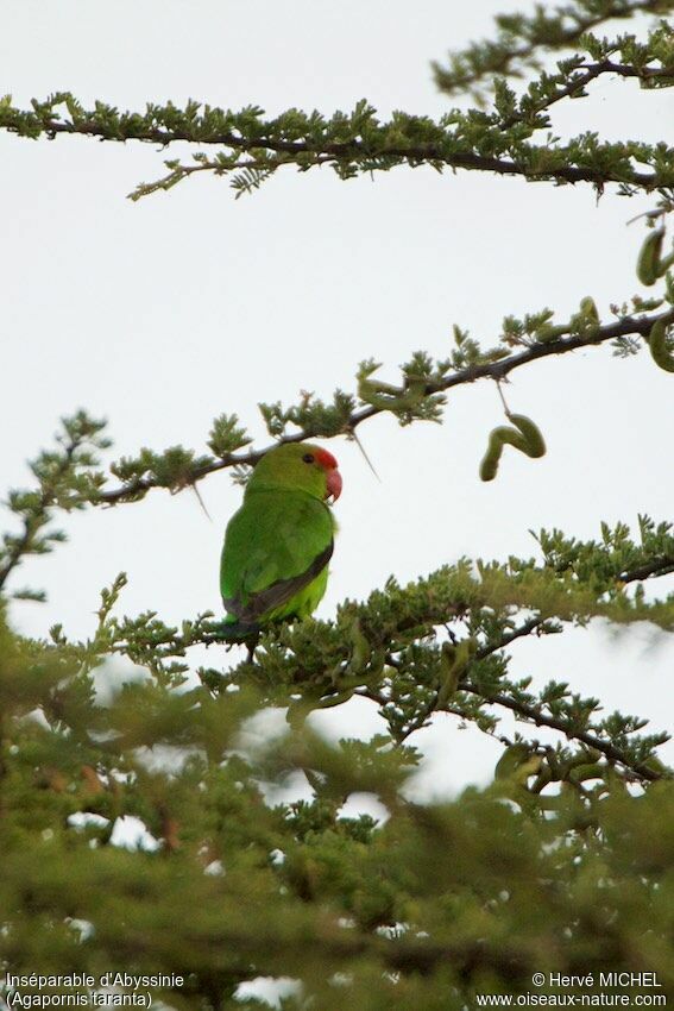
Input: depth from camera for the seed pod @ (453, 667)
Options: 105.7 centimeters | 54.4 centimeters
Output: 105.7 centimeters
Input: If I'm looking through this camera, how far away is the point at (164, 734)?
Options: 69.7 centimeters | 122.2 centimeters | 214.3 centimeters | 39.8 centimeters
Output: 69.7 centimeters
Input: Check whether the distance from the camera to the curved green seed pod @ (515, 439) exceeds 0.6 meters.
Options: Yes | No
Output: Yes
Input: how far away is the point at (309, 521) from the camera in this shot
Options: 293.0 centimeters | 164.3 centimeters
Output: 164.3 centimeters
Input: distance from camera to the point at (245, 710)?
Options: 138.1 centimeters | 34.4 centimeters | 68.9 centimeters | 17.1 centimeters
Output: 68.9 centimeters
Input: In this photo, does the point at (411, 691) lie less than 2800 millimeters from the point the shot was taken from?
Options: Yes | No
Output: Yes
